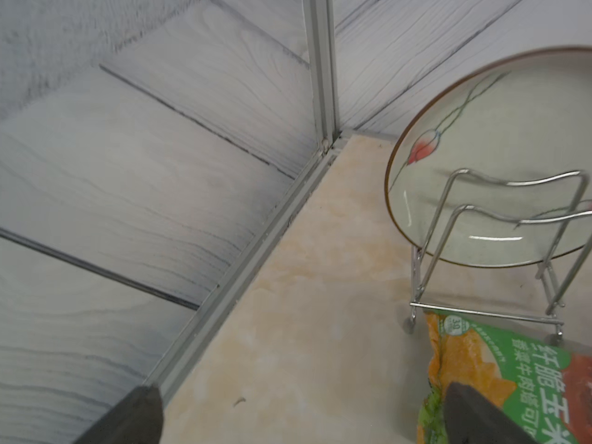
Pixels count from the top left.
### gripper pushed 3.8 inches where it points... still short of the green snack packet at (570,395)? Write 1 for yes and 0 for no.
0

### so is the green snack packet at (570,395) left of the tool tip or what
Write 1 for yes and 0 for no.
0

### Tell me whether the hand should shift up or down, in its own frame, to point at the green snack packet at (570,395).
down

